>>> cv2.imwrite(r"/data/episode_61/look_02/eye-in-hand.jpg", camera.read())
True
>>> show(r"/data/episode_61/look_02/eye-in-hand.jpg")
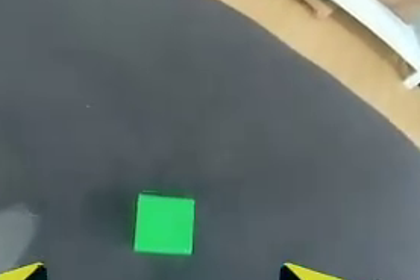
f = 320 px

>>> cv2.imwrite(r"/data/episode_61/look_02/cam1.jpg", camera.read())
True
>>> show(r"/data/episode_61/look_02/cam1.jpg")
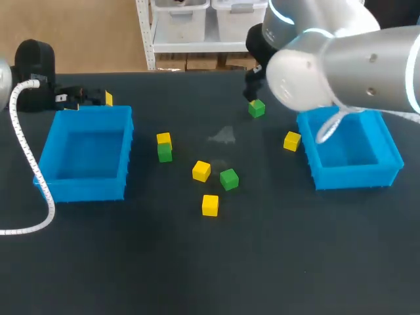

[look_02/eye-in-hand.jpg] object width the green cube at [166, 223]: 3 centimeters
